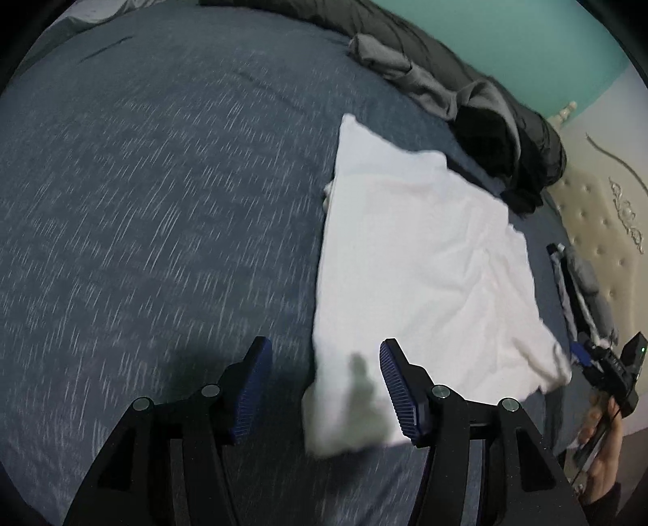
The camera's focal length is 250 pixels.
1. whats closer to the camera the white garment near (421, 259) or the blue bed near (142, 202)
Answer in a sentence.
Weighing the white garment near (421, 259) against the blue bed near (142, 202) for camera distance, the nearer is the blue bed.
2. Which would the camera see as farther away: the spot at pixel (530, 300) or the spot at pixel (366, 369)? Answer in a sentence.
Of the two, the spot at pixel (530, 300) and the spot at pixel (366, 369), the farther is the spot at pixel (530, 300).
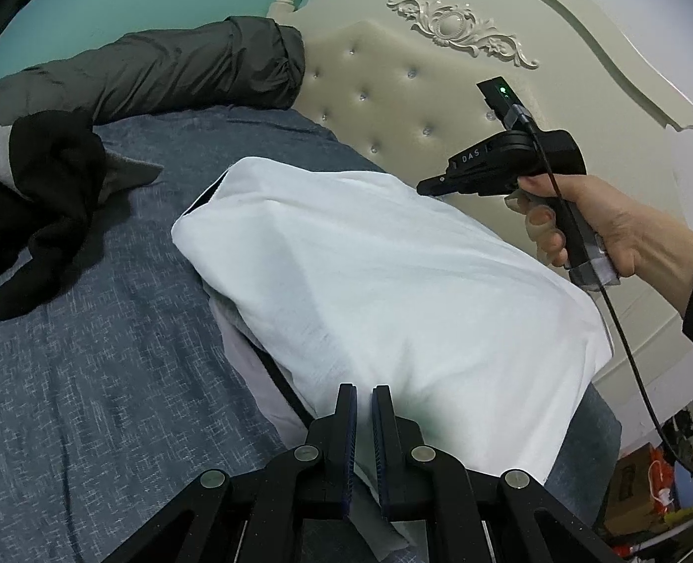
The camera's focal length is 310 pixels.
3. whats closer to the camera the white garment near (387, 281) or the spot at pixel (315, 229)
Answer in a sentence.
Weighing the white garment near (387, 281) against the spot at pixel (315, 229) for camera distance, the nearer is the white garment near (387, 281).
4. Which would the camera see as farther away: the spot at pixel (518, 293) or the spot at pixel (527, 341)? Answer in a sentence.
Of the two, the spot at pixel (518, 293) and the spot at pixel (527, 341), the farther is the spot at pixel (518, 293).
